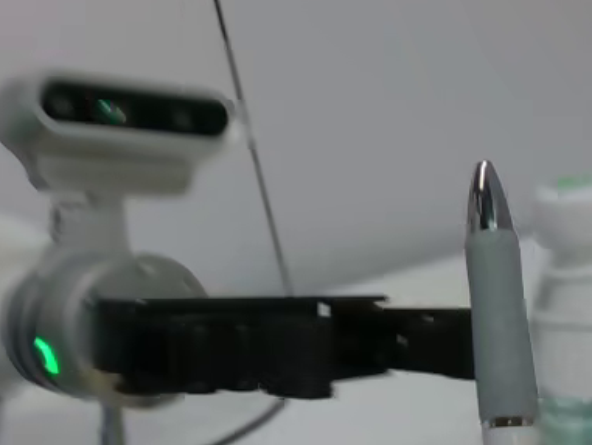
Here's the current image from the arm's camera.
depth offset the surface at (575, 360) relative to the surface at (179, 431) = -0.268 m
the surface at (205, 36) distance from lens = 0.775 m
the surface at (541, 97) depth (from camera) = 0.808 m
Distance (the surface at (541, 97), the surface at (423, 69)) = 0.104 m
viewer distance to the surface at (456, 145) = 0.816 m
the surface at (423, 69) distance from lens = 0.797 m
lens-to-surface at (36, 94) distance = 0.331 m
